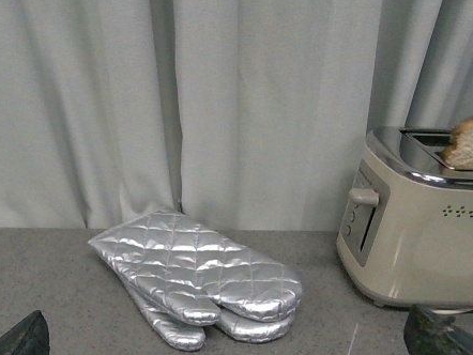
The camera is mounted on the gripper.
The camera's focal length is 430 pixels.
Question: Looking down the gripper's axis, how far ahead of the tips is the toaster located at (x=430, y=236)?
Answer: 322 mm.

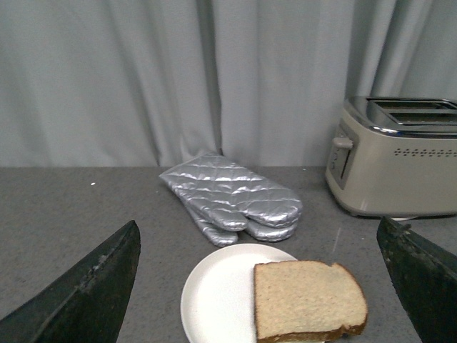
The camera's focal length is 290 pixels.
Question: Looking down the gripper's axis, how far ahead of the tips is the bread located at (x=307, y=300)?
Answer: 158 mm.

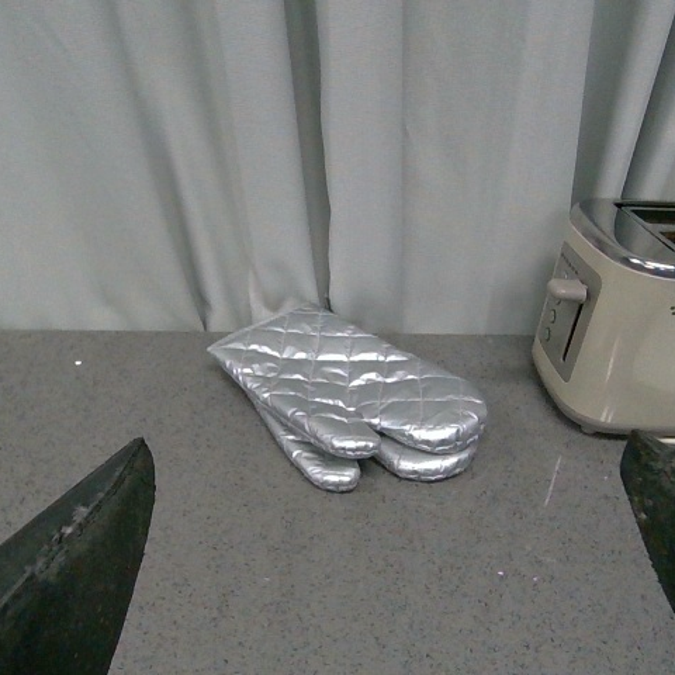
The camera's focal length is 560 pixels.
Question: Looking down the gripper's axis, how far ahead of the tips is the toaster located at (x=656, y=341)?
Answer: 322 mm.

